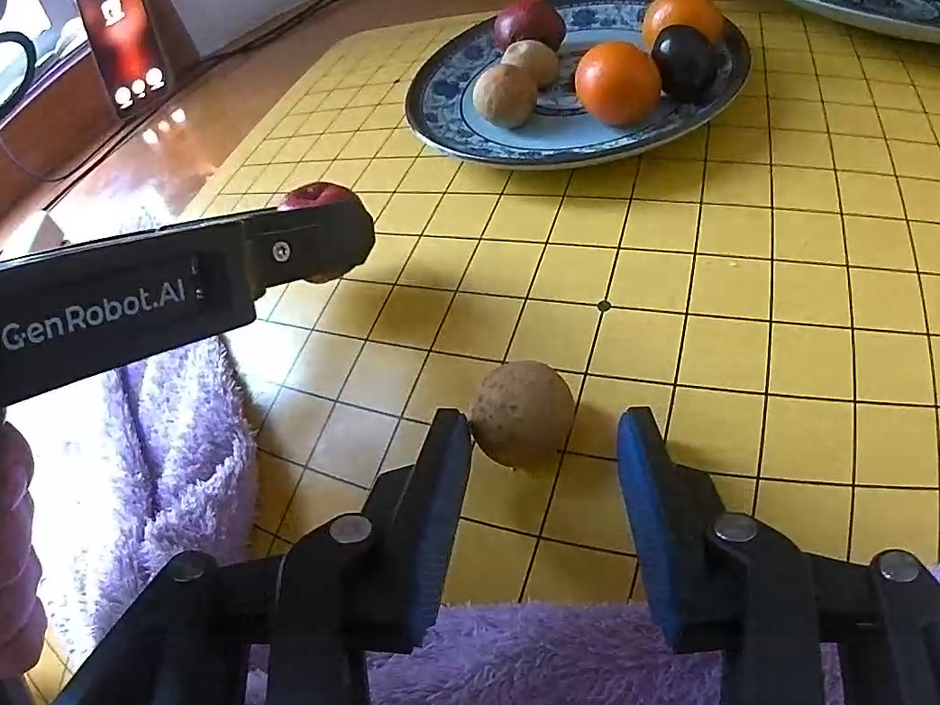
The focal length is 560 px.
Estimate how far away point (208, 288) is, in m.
0.080
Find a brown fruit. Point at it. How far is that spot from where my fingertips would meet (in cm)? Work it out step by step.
Where the fingertips would meet: pixel (551, 432), depth: about 12.9 cm
Brown fruit: pixel (521, 413), depth: about 11.7 cm
Ahead = object depth - fingertip depth = 11.7 - 12.9 = -1.2 cm
Right of the fingertips: about -0.7 cm
Down from the fingertips: about -0.8 cm
Straight-line distance = sqrt(ahead^2 + right^2 + down^2) = sqrt((-1.2)^2 + (-0.7)^2 + (-0.8)^2) = 1.6 cm
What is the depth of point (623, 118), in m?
0.191
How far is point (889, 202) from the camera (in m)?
0.158
